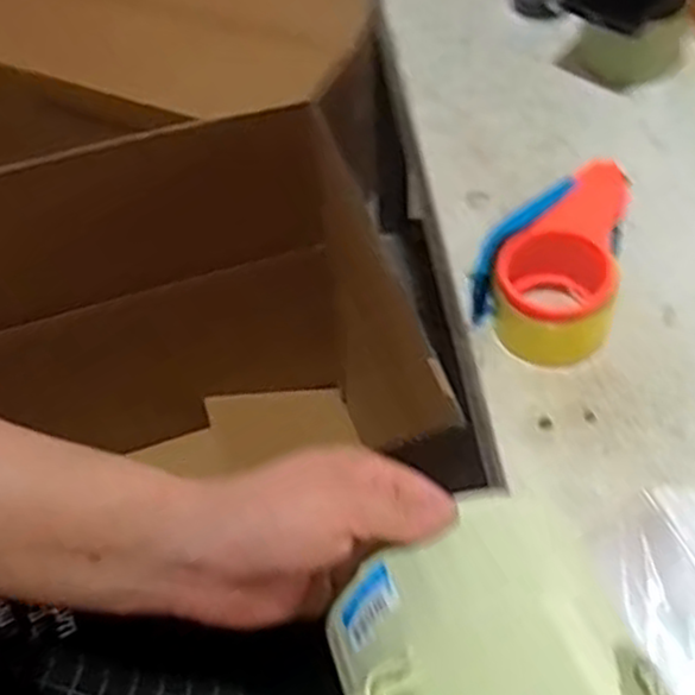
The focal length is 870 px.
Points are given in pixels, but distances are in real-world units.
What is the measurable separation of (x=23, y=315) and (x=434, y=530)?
81.6cm

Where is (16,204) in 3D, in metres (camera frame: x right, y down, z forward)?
(-0.349, -0.149, 0.954)

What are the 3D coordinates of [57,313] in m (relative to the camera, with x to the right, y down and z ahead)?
(-0.351, -0.040, 1.087)

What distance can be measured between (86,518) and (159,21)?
5.230 feet

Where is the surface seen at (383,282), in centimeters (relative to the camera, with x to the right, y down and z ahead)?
(4.8, -8.6, 117.0)

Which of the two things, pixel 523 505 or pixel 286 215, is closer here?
pixel 523 505

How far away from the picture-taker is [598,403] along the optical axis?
609 mm

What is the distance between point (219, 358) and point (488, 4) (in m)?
0.568

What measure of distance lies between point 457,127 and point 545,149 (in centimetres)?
8.1

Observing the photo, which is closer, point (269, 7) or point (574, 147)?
point (574, 147)

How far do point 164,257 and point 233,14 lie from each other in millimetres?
872

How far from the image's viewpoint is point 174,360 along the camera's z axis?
46.72 inches

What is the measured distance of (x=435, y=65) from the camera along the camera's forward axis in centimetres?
84.6

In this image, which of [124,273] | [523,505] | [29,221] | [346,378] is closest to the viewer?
[523,505]

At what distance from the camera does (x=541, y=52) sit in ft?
2.789

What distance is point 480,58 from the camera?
855 millimetres

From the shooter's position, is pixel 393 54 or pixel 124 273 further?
pixel 124 273

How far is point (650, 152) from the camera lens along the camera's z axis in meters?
0.765

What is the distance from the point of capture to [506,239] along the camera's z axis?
0.631 metres

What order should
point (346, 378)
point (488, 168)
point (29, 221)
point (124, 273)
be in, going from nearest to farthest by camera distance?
point (488, 168) → point (29, 221) → point (124, 273) → point (346, 378)

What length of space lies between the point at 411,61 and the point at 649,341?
14.86 inches

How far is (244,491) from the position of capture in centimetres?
35.5

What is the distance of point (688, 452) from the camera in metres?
0.576
